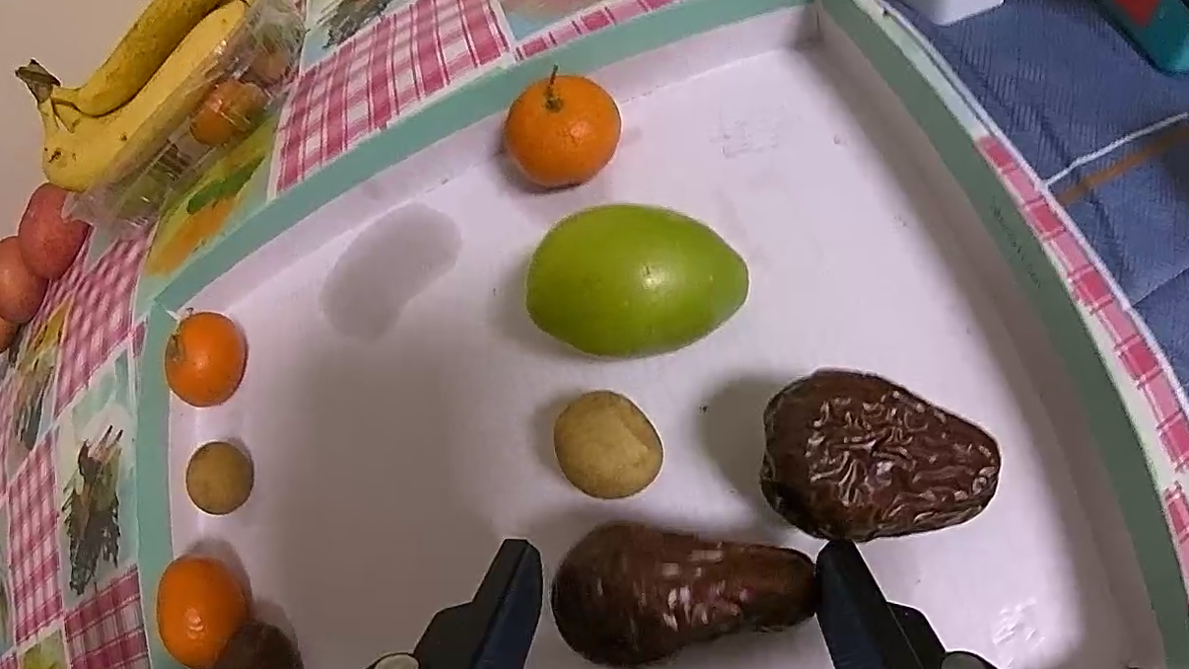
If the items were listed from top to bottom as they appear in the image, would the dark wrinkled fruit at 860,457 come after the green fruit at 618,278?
Yes
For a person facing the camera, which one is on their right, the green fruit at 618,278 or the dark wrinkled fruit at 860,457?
The green fruit
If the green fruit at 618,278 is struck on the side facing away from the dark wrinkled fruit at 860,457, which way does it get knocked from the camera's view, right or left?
Right
